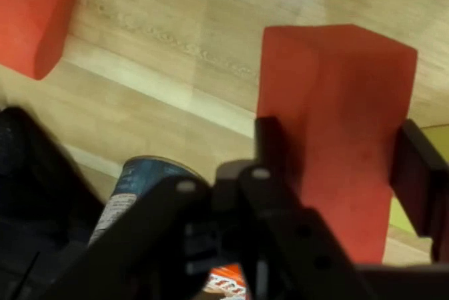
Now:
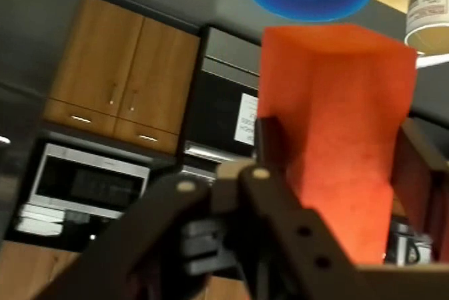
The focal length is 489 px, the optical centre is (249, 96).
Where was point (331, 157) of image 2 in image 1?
moved
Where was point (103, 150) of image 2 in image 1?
out of view
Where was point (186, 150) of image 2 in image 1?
out of view
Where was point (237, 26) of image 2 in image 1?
hidden
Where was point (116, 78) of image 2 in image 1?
out of view
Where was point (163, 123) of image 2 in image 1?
out of view
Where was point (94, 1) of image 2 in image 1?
hidden
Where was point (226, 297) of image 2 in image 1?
out of view
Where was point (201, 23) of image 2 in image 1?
hidden
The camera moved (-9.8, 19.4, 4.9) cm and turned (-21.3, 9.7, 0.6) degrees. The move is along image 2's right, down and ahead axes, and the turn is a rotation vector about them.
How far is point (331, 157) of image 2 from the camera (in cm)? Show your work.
Same point in image 1: it moved, so can't triangulate
Depth by eye ~ 15.1 cm
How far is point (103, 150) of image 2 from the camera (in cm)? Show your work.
Same point in image 1: out of view, so can't triangulate
Depth by eye ~ 254.3 cm
